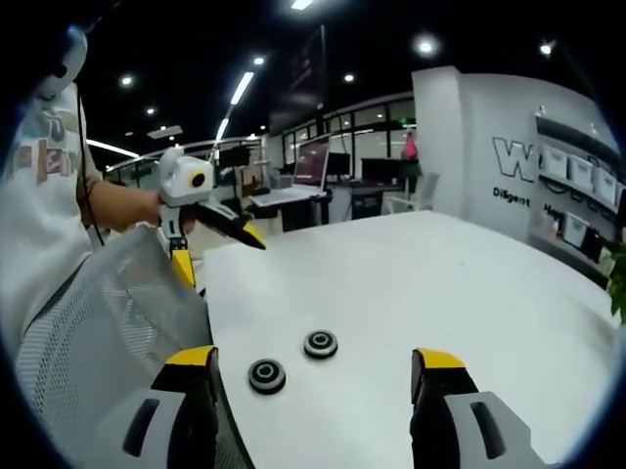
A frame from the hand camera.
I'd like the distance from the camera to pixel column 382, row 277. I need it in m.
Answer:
It's about 0.420 meters away.
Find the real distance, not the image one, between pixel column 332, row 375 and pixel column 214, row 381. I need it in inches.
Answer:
Roughly 5.8 inches in a straight line.
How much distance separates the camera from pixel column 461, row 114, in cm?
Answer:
150.7 centimeters, roughly.
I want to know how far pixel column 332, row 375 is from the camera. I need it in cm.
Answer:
Maybe 21.2 centimeters.
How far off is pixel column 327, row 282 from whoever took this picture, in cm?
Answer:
It's 40.7 centimeters away.
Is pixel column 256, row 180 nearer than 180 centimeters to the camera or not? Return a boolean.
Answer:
False
